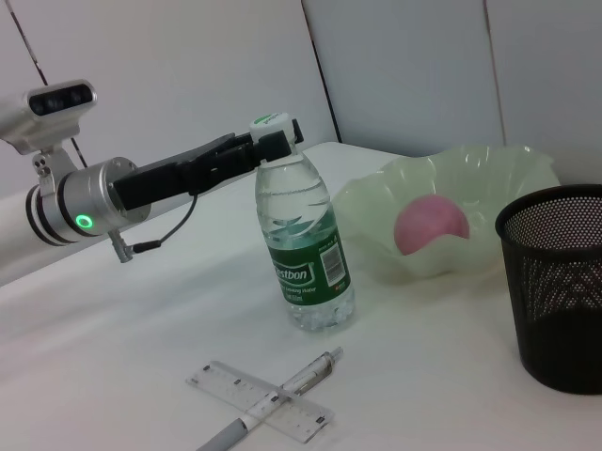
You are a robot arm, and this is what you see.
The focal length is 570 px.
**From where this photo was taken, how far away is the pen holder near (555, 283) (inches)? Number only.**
12.5

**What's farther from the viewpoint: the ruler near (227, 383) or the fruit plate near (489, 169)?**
fruit plate

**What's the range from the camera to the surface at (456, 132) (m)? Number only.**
0.716

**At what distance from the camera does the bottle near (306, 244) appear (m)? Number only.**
0.436

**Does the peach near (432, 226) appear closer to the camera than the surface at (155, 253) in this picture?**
Yes.

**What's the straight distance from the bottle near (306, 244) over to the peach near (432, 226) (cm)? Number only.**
12.3

